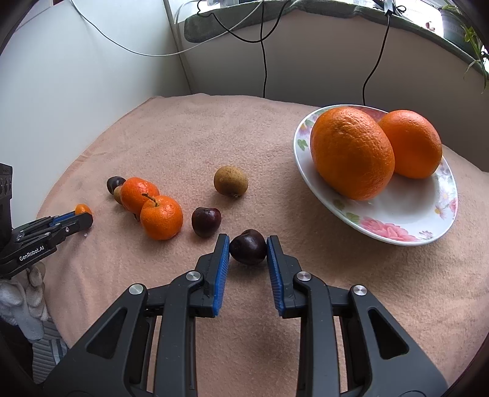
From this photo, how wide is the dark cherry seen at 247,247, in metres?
That'd be about 0.024 m.
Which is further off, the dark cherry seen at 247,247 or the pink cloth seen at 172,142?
The pink cloth is deeper.
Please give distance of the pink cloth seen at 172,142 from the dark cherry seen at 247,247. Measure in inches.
~7.7 in
